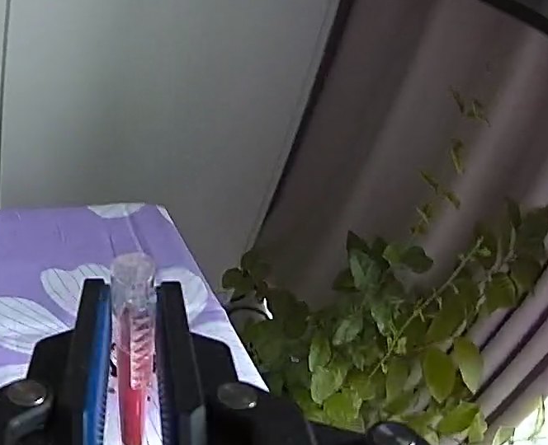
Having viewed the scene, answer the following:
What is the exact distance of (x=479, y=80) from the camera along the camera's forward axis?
27.26 inches

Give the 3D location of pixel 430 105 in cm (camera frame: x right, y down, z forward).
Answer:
(25.7, -17.7, 77.0)

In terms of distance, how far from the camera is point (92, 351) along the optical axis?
0.089 metres

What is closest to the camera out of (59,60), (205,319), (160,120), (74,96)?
(205,319)

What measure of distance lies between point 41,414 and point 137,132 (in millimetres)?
745

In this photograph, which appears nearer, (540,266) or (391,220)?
(540,266)

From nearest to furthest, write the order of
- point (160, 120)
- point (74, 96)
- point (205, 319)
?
1. point (205, 319)
2. point (74, 96)
3. point (160, 120)

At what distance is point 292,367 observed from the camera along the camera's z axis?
68.7 centimetres

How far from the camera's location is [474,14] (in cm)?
67.3

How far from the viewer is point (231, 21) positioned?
73.2cm

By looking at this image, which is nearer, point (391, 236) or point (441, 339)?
point (441, 339)

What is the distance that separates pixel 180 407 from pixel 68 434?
1.9 cm

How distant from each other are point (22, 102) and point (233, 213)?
1.638 feet

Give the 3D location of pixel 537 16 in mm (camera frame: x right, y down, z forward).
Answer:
(352, -239, 543)

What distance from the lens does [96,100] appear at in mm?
695

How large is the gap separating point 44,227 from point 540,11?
65.3 cm

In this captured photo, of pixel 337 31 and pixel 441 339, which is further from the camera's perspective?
pixel 337 31

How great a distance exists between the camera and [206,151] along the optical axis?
0.877 metres

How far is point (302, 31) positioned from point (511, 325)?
58.0 cm

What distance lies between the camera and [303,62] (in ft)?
2.837

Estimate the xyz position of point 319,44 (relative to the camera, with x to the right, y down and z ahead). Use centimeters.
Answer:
(9.1, -31.0, 86.0)

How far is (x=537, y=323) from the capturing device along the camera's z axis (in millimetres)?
672

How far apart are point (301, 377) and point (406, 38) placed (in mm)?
555
